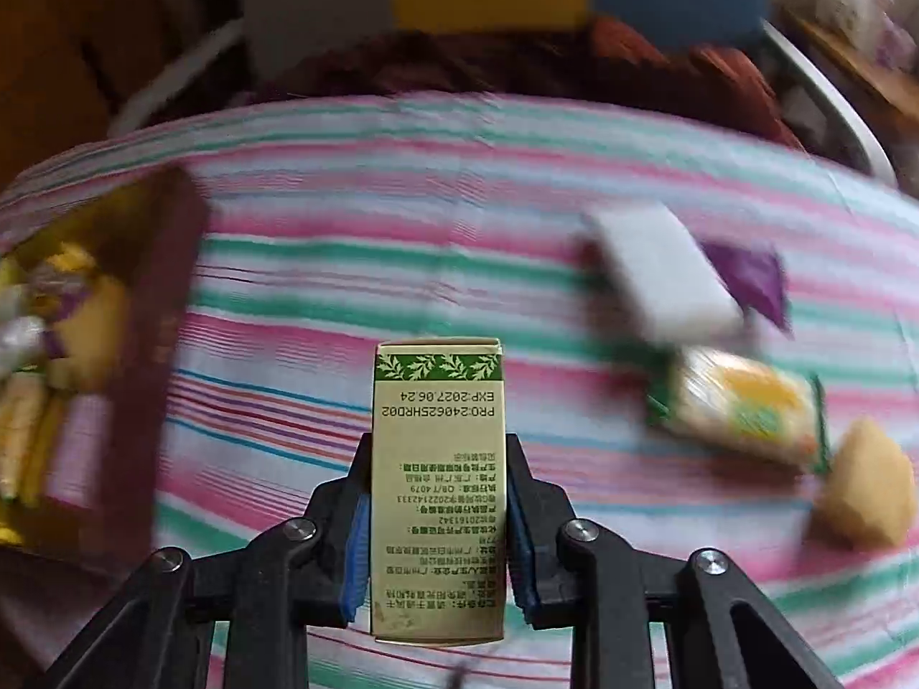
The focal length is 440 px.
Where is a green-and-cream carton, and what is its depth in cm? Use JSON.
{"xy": [439, 473], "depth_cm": 9.5}
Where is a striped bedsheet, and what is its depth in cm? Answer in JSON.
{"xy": [376, 272], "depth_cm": 25.9}
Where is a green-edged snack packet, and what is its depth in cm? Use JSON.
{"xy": [746, 405], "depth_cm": 17.5}
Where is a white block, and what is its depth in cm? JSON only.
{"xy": [660, 272], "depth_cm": 21.2}
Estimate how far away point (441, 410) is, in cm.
10.1
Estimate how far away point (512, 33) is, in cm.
67.3
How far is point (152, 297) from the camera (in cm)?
21.6
